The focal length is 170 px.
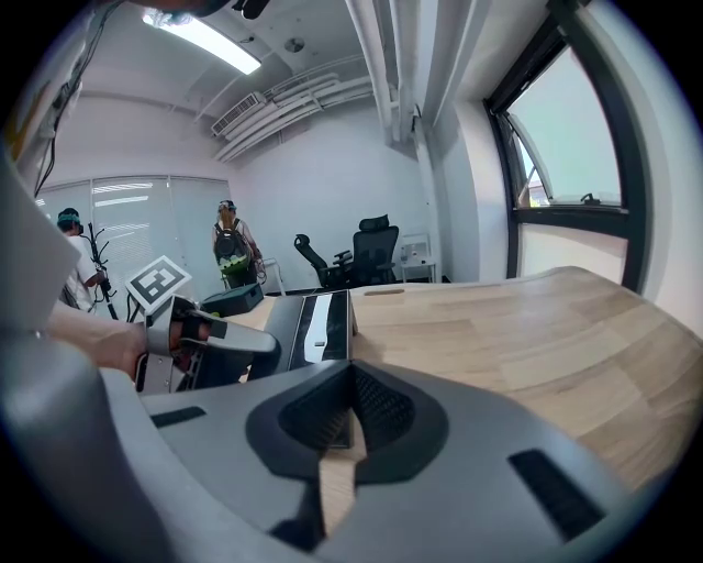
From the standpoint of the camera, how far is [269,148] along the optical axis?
7.024ft

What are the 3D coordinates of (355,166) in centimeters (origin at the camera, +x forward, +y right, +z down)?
(197.0, 5.2, -149.5)

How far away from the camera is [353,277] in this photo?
171.9cm

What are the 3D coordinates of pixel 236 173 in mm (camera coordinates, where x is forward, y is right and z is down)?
(2388, -2105, -1939)

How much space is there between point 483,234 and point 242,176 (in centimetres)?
355.5

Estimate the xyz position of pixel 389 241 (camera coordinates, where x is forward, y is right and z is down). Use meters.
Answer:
(1.504, 0.353, -0.349)

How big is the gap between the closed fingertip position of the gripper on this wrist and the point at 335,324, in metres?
0.092

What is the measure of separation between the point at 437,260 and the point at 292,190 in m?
2.225

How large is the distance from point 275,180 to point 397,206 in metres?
1.922

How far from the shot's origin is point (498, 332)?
207mm

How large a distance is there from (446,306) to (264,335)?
1.101 ft

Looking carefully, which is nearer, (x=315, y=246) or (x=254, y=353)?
(x=254, y=353)

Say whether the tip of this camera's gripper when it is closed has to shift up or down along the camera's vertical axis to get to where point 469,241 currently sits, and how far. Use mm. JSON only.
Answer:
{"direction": "up", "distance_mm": 355}

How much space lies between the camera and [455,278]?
5.414ft

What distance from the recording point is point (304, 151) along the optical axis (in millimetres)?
2043

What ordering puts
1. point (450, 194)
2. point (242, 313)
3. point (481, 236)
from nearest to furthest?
point (242, 313)
point (481, 236)
point (450, 194)

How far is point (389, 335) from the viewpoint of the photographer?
0.275 metres

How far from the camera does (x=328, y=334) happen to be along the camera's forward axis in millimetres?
188

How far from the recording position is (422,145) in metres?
1.322

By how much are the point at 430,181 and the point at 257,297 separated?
1.767 meters

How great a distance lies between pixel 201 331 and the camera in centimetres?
13.2

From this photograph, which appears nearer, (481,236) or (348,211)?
(481,236)

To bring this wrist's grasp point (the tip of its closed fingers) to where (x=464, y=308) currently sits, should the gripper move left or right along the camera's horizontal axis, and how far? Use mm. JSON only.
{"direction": "right", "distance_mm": 236}

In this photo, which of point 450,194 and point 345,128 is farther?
point 345,128

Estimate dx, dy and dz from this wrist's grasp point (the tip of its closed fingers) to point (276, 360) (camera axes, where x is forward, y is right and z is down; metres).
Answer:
(0.064, -0.080, 0.041)

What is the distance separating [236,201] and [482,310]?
11.803ft

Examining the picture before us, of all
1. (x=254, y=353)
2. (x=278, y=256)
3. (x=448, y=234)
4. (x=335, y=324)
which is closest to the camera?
(x=254, y=353)
